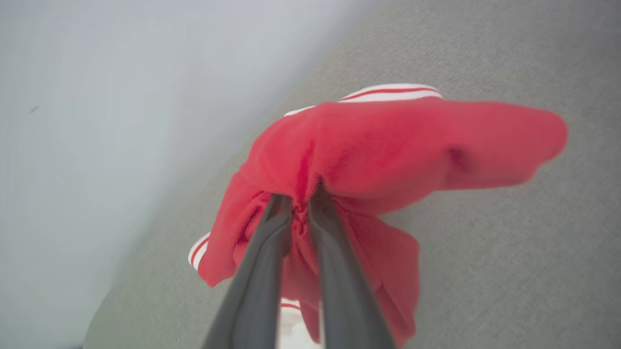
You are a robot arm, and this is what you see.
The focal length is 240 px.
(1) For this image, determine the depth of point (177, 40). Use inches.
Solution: around 12.3 inches
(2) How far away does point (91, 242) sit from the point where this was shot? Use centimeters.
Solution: around 41.3 centimeters
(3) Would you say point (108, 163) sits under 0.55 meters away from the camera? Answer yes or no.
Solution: yes
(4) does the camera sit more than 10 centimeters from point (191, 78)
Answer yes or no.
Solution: yes
